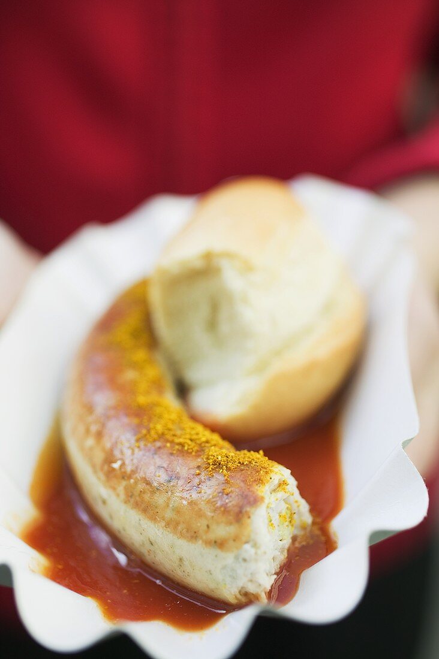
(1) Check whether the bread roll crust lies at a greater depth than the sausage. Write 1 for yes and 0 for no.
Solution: 1
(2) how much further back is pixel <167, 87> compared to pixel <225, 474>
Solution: about 0.138 m
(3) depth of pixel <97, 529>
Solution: about 0.264 m
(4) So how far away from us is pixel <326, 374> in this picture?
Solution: about 0.299 m
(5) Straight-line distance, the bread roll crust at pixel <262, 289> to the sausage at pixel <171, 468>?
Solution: about 0.076 m
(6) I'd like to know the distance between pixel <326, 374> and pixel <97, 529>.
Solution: about 0.091 m
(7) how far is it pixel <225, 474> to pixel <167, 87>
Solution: about 0.197 m
